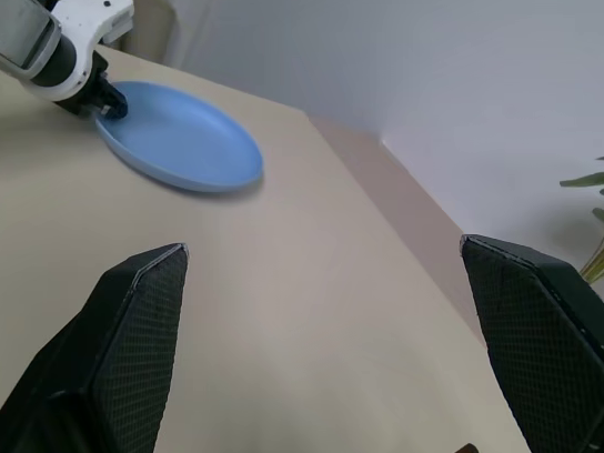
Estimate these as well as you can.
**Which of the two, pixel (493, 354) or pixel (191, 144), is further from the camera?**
pixel (191, 144)

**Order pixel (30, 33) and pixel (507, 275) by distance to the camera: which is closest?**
pixel (507, 275)

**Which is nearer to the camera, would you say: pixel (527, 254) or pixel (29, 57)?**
pixel (527, 254)

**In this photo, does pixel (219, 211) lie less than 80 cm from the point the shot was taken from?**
yes

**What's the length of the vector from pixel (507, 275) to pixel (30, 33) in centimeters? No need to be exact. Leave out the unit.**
36

